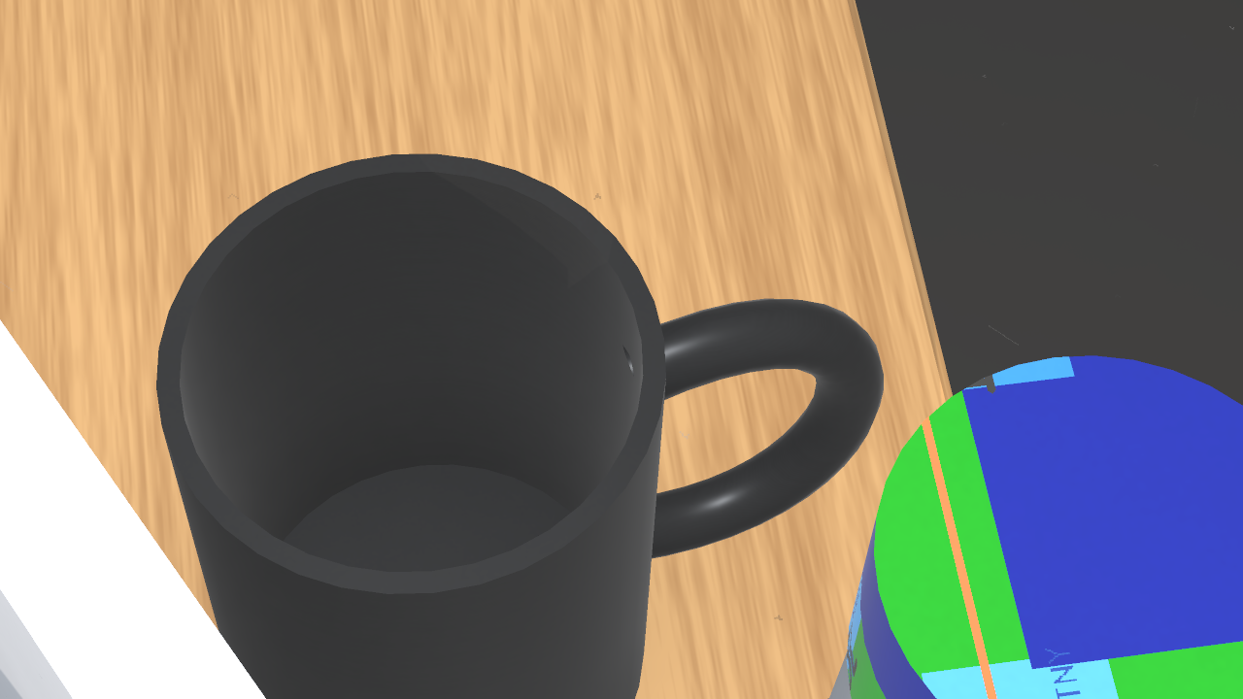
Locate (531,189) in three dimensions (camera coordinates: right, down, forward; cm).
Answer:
(-1.2, -2.2, 34.2)

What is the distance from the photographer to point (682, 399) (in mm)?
429

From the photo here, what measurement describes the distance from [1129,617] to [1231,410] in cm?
1.7

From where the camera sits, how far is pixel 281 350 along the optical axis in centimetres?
36.7

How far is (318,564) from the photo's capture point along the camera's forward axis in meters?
0.313

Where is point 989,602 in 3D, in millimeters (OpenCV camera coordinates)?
(23, 16, 157)

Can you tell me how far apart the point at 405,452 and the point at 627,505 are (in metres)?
0.094

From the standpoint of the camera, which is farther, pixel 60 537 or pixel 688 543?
pixel 688 543

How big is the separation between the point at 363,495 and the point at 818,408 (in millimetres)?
84

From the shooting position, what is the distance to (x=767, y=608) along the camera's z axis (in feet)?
1.344

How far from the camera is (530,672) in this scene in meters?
0.342

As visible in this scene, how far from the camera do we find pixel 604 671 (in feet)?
1.197

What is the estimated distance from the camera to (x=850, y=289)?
17.36 inches

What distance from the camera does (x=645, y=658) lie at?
15.94 inches

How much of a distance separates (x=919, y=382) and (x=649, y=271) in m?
0.051

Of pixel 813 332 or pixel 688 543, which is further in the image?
pixel 688 543

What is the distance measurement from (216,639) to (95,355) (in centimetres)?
21.8

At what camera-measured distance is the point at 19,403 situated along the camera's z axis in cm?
23.2

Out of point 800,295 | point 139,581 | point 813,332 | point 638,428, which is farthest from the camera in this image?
point 800,295

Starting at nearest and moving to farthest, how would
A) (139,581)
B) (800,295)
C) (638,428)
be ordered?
(139,581) → (638,428) → (800,295)

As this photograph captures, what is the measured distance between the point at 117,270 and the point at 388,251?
9.7 centimetres

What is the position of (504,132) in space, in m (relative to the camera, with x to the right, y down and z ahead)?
(-0.021, -0.039, 0.456)
